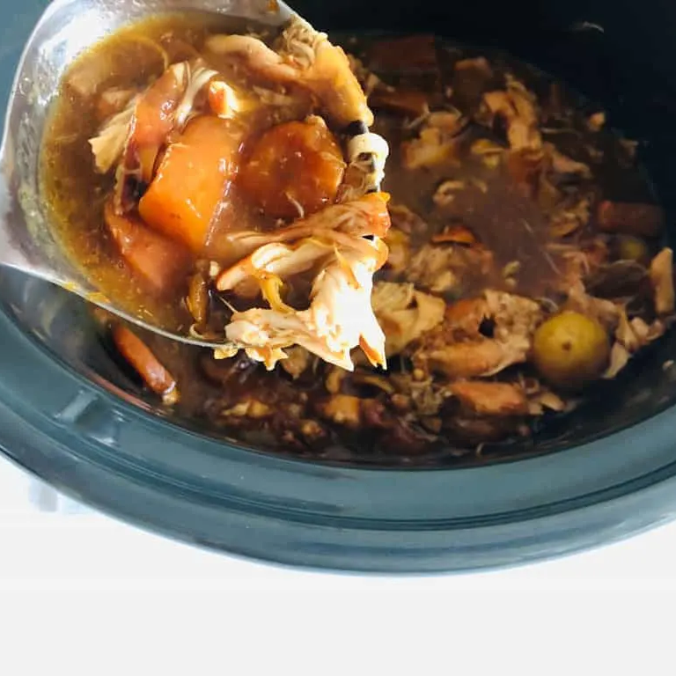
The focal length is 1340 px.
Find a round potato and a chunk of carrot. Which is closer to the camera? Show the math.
Round potato: pixel (570, 349), depth ≈ 45.4 cm
Chunk of carrot: pixel (193, 180), depth ≈ 39.8 cm
Comparison: 39.8 < 45.4
Closer to the camera: chunk of carrot
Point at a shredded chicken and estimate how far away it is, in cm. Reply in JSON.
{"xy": [319, 225], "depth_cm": 40.5}
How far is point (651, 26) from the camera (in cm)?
47.0
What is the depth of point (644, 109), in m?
0.499
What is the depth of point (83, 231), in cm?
40.8
